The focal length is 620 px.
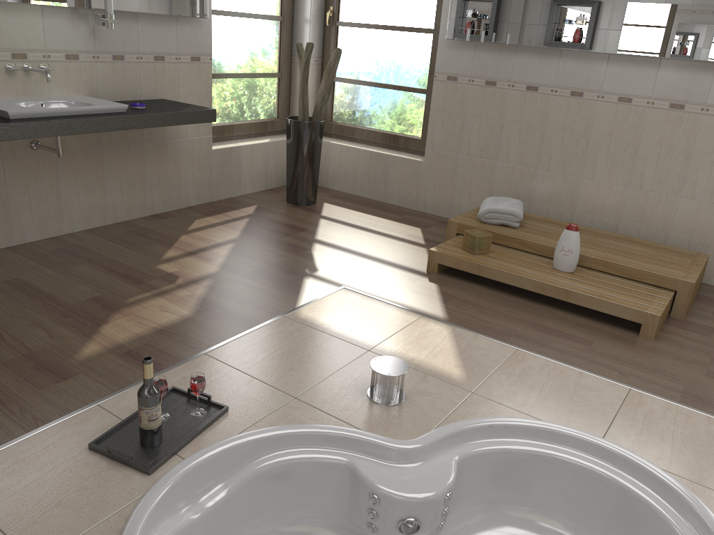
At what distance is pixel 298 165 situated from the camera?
4.69 metres

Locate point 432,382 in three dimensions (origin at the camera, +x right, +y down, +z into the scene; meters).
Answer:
(0.31, 0.47, 2.51)

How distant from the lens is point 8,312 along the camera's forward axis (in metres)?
2.78

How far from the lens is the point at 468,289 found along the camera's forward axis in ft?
11.4

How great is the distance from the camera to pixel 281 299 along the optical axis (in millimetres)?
3146

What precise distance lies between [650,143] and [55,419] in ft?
11.8

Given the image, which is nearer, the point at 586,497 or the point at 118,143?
the point at 586,497

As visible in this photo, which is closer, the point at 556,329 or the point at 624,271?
the point at 556,329

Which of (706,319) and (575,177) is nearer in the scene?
(706,319)

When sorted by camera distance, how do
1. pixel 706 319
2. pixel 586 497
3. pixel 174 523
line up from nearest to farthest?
pixel 174 523 < pixel 586 497 < pixel 706 319

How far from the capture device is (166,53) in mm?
4040

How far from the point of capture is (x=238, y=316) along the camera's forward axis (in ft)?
9.61

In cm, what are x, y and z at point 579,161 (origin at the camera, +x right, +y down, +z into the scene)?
(149, -71, 414)

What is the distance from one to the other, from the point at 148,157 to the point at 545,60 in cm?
272

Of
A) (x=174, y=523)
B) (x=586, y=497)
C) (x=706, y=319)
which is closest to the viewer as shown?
(x=174, y=523)

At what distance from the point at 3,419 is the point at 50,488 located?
43cm

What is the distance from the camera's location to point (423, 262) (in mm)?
3839

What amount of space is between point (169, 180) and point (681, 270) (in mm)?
3298

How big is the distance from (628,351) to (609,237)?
3.85 feet

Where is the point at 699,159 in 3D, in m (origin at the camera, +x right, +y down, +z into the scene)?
(2.07, -0.66, 3.74)

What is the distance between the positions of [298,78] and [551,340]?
338 centimetres

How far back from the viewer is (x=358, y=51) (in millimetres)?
5114

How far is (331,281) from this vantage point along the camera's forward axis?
135 inches
